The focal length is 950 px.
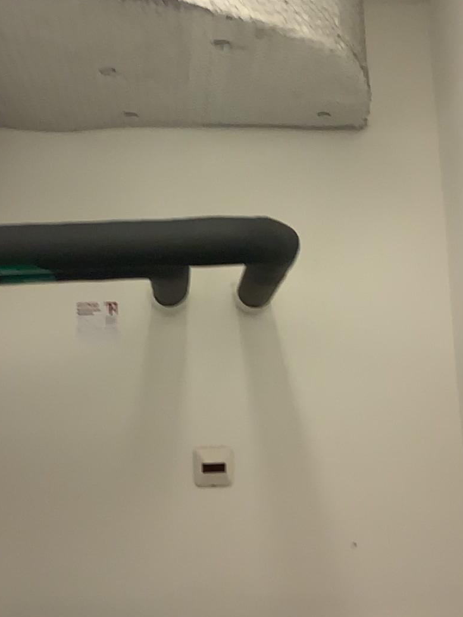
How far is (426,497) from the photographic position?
2.29m

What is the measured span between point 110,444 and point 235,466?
0.97ft

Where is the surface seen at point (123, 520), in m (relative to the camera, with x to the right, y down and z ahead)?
(-0.25, 0.48, 2.23)

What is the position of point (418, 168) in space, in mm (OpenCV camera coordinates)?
(470, -354, 2375)

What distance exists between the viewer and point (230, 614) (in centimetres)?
222

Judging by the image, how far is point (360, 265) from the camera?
92.1 inches

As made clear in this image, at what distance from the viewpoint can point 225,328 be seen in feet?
7.47

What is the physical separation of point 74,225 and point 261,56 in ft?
1.89

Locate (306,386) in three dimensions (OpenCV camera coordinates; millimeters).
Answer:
(179, 184, 2293)

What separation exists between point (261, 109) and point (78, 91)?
1.42ft

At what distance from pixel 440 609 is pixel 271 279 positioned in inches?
40.9

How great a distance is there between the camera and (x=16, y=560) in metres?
2.20

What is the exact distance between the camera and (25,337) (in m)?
2.24

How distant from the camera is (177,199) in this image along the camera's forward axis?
229cm

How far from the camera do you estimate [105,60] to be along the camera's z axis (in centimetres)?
184

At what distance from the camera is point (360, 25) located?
7.93 ft
